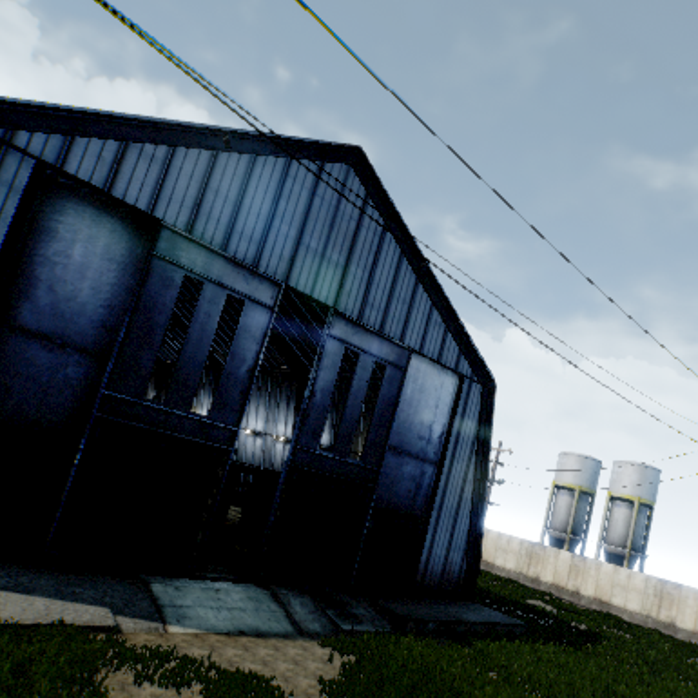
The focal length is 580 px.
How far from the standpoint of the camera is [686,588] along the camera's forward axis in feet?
123

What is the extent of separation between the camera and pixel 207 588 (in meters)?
18.4

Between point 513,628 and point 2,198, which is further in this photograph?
point 513,628

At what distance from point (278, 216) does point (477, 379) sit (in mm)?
12963

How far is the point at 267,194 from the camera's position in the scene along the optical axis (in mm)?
21315

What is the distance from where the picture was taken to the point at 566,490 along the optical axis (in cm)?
5314

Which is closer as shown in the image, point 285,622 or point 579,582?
point 285,622

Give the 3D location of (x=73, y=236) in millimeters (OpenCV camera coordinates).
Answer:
(-7866, -3199, 17978)

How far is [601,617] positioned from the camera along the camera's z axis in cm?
3669

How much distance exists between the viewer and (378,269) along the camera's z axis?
24490 mm

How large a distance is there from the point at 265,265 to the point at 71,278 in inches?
242

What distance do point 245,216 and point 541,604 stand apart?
3305 centimetres

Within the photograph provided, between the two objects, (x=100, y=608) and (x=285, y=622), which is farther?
(x=285, y=622)

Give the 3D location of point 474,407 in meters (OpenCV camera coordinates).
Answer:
(6.36, 2.92, 28.37)

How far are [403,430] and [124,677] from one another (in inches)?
604

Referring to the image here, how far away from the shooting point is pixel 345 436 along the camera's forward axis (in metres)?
23.2

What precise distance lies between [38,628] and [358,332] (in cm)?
1438

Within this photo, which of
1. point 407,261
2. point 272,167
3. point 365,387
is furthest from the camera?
point 407,261

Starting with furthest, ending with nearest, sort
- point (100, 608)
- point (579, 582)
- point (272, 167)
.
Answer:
point (579, 582) → point (272, 167) → point (100, 608)

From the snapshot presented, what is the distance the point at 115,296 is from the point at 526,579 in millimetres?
41331

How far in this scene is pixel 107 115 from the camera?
58.3ft

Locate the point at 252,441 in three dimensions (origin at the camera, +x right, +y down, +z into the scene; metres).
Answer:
(-7.43, 7.47, 46.88)

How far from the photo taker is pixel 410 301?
2565 centimetres
